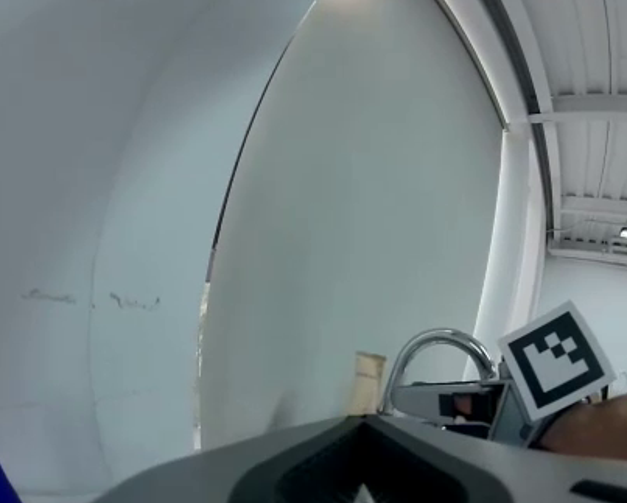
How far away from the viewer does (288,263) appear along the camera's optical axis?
42.3cm

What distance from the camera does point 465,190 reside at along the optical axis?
2.971 ft

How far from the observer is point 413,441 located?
5.9cm

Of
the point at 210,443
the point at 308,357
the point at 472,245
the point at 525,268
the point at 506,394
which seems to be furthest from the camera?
the point at 525,268

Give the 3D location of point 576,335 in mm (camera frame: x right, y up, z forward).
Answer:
(175, -47, 90)

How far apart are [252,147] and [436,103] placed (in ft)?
2.378

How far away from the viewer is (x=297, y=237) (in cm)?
43.6

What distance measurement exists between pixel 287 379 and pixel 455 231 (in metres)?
0.832

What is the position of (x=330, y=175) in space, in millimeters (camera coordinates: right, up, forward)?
(31, 154, 476)

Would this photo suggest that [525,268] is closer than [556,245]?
Yes

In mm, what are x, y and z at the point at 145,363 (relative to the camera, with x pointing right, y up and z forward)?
(-152, -88, 174)

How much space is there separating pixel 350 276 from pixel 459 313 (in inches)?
30.65

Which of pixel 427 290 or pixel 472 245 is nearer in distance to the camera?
pixel 427 290

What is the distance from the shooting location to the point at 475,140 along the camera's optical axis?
97.5 centimetres

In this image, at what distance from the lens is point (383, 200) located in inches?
22.57

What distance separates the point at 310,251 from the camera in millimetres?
449

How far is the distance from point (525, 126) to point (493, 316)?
1407mm

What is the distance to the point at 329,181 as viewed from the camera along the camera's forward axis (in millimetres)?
475

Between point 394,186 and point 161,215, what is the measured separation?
546 millimetres

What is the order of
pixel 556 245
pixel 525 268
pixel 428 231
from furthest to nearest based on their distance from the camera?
pixel 556 245, pixel 525 268, pixel 428 231

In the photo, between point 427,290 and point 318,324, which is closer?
point 318,324

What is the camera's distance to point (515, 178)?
1220mm

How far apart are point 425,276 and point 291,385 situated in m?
0.550
